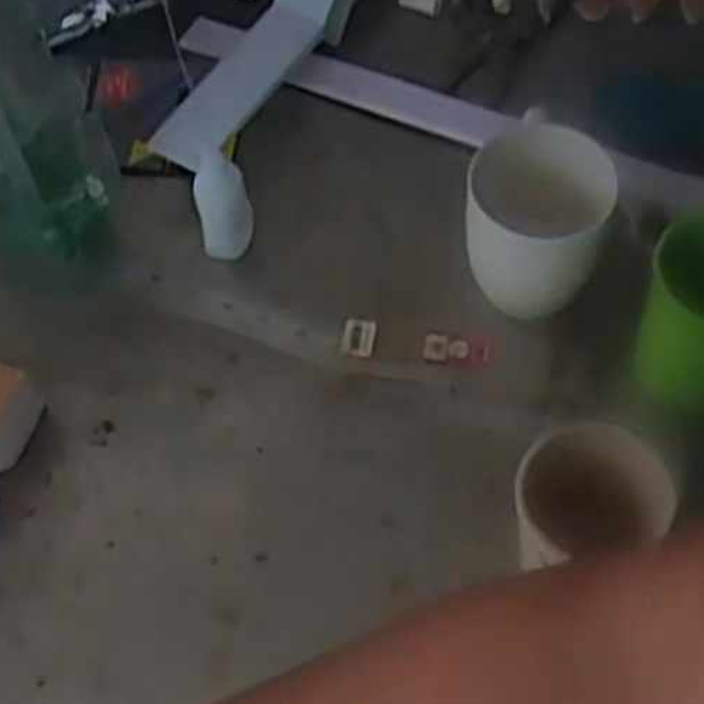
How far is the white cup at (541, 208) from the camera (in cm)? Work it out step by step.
Endpoints: (537, 122), (537, 318)
Actual size ≈ 11.2 cm
Size in pixels = 318 − 122 = 196 px
Focal length ≈ 1140 px
Depth = focal length × actual size ÷ size in pixels = 1140 × 11.2 ÷ 196 = 65.1 cm
